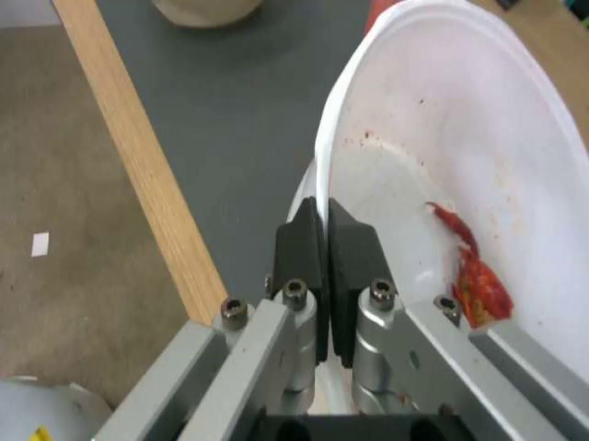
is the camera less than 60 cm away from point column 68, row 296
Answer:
no
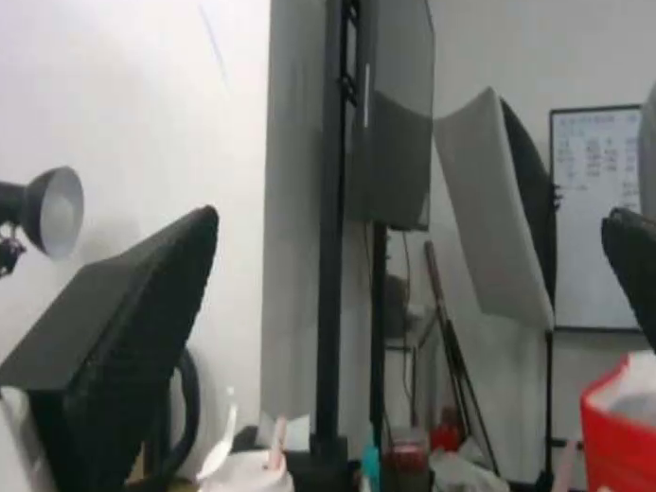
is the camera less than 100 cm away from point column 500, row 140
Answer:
no
